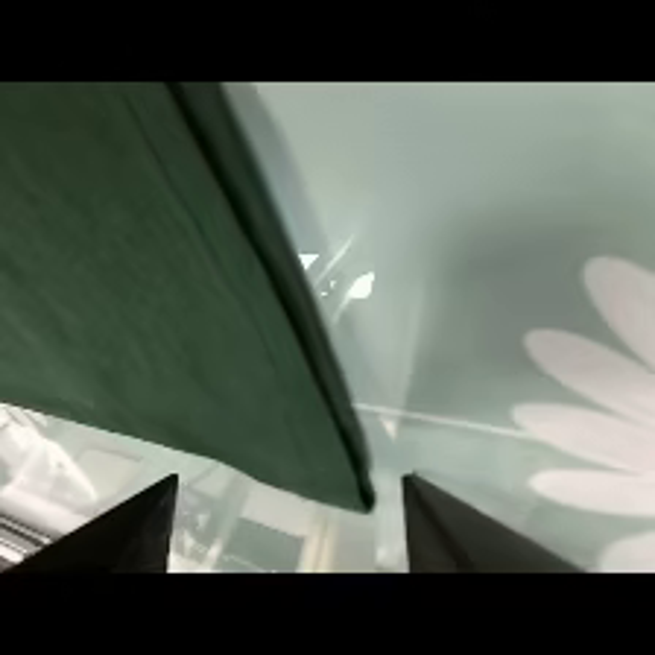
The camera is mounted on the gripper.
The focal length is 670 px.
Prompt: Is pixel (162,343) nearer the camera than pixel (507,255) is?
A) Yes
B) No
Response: B

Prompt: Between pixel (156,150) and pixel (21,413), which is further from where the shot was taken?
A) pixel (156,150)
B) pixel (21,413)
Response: B

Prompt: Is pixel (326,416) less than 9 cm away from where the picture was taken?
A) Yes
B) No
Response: B

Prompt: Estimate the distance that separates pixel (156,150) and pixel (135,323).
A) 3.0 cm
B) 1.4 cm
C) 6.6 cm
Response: C

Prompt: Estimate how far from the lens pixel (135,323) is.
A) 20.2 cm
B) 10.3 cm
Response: A

